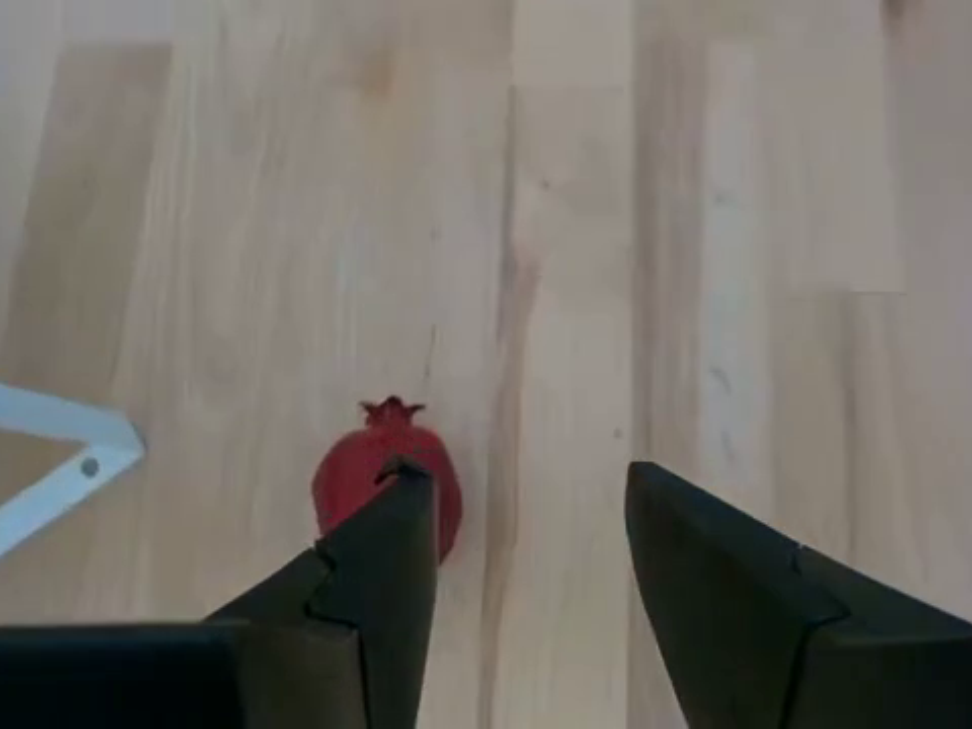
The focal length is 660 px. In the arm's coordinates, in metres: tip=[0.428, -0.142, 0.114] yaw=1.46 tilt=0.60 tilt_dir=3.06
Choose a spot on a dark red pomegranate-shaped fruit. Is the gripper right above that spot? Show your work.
Dark red pomegranate-shaped fruit: at (347, 487)
Where the gripper would land: (506, 513)
Error right in the image ≈ -0.046 m
Error up in the image ≈ 0.006 m
Image right, in the arm's axes = (cos(yaw), sin(yaw)) = (cos(1.46), sin(1.46)) = (0.111, 0.994)
Image up, in the arm's axes = (-sin(yaw), cos(yaw)) = (-0.994, 0.111)
Move = error right × image right + error up × image up = -0.046 × (0.111, 0.994) + 0.006 × (-0.994, 0.111) = (-0.011, -0.045) m
Target = tip + move = (0.428, -0.142) + (-0.011, -0.045) = (0.417, -0.187) m
Length of the move = √((-0.011)² + (-0.045)²) = 0.046 m
Lined up (within 0.02 m)? 0.046 ≥ 0.02, so no
